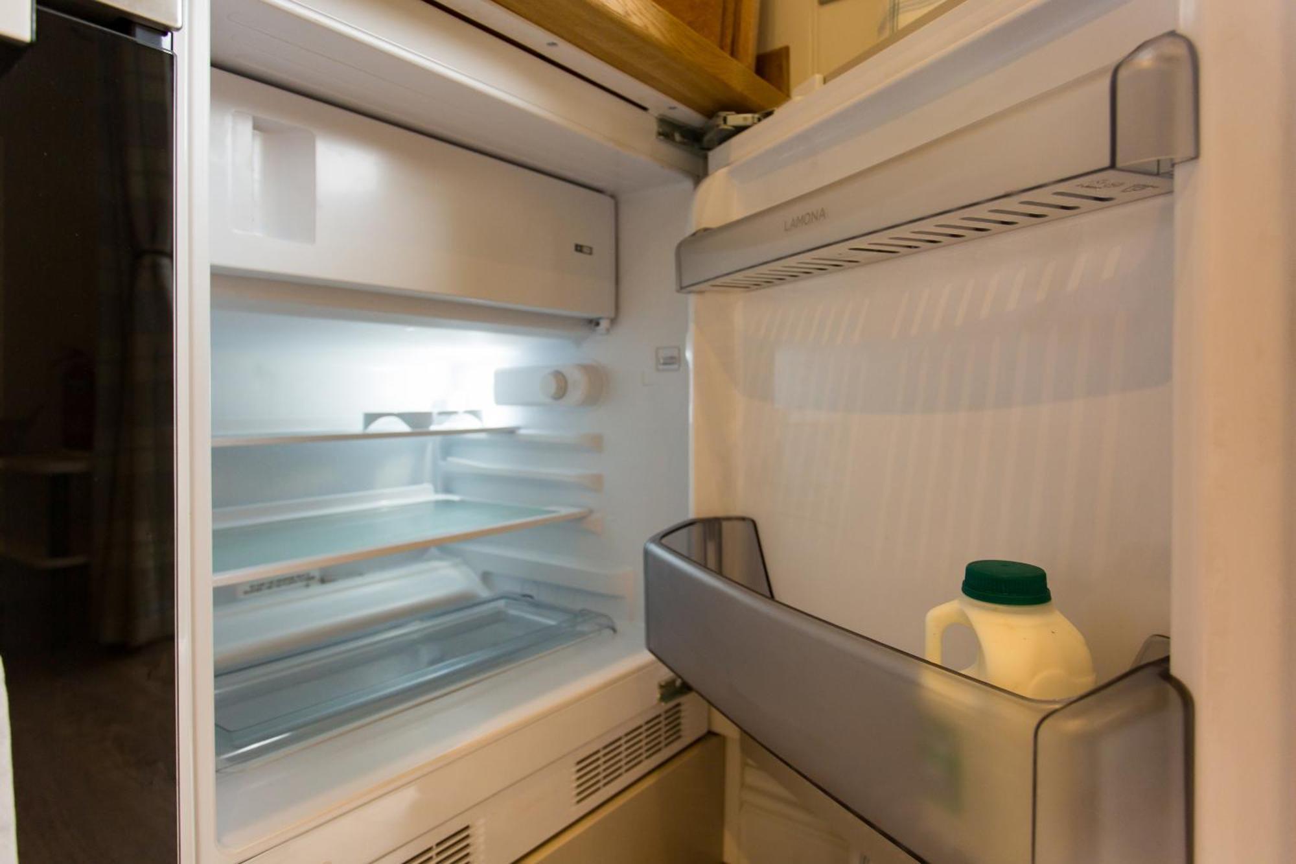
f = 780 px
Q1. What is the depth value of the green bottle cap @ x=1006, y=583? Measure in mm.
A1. 399 mm.

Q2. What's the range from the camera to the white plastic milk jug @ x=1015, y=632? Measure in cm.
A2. 39.3 cm.

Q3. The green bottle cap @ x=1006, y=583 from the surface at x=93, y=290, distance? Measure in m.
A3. 0.481 m.

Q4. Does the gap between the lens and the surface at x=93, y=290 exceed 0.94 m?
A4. Nope.

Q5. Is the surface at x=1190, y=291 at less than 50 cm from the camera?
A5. Yep.

